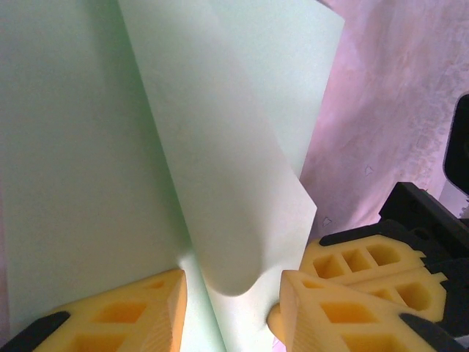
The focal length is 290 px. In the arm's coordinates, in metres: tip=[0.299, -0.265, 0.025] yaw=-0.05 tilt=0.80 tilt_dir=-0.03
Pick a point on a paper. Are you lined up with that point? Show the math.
Paper: at (248, 210)
Spot straight below the gripper: (225, 278)
Offset right in the image ≈ 0.006 m
Offset up in the image ≈ 0.025 m
Image right, in the arm's axes = (cos(yaw), sin(yaw)) = (cos(-0.05), sin(-0.05)) = (0.999, -0.050)
Image up, in the arm's axes = (-sin(yaw), cos(yaw)) = (0.050, 0.999)
Move = offset right × image right + offset up × image up = 0.006 × (0.999, -0.050) + 0.025 × (0.050, 0.999) = (0.007, 0.025) m
New position = tip + move = (0.299, -0.265) + (0.007, 0.025) = (0.306, -0.240) m
Length of the move = √(0.007² + 0.025²) = 0.026 m
Lined up (within 0.02 m)? 0.026 ≥ 0.02, so no
